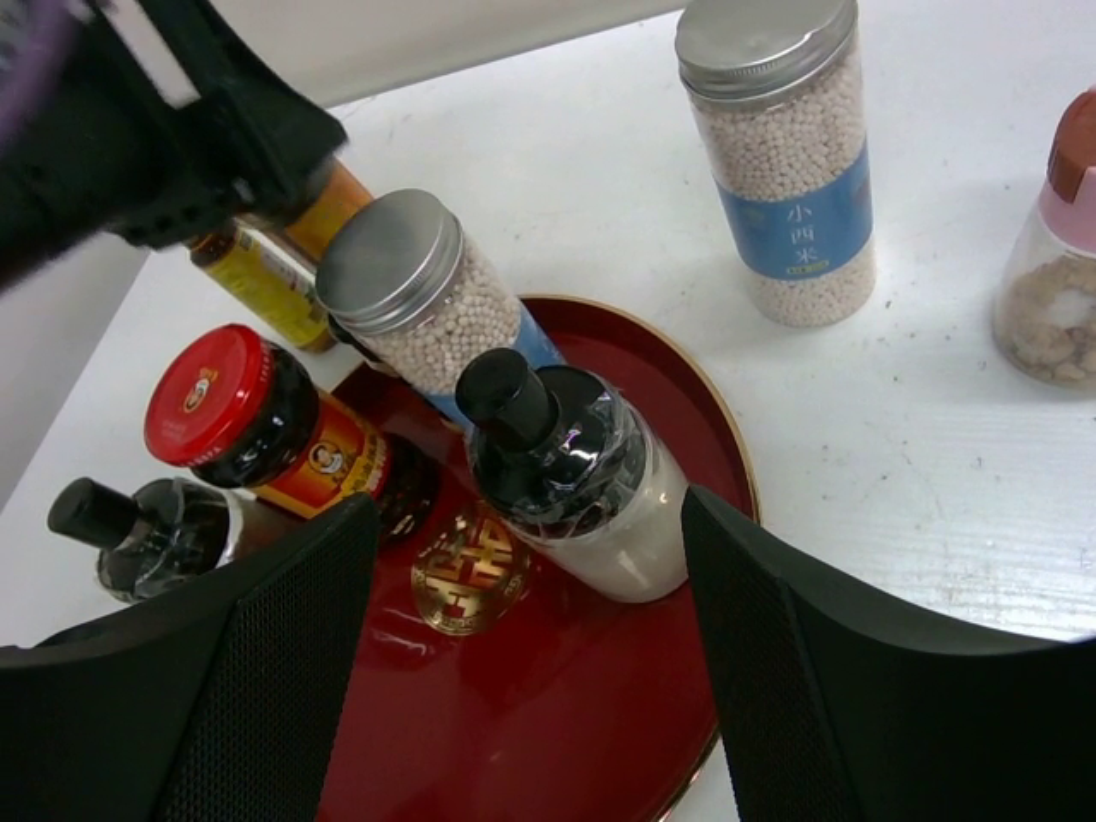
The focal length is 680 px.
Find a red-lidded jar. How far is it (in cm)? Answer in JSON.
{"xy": [237, 415], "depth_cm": 26.7}
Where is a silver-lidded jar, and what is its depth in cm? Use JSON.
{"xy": [771, 67], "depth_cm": 21.0}
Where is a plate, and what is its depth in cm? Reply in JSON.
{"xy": [511, 694], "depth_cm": 30.6}
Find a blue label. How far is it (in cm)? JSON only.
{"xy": [800, 238], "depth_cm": 27.2}
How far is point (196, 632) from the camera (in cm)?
7.6
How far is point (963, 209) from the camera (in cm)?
32.0
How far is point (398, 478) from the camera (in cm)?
35.0
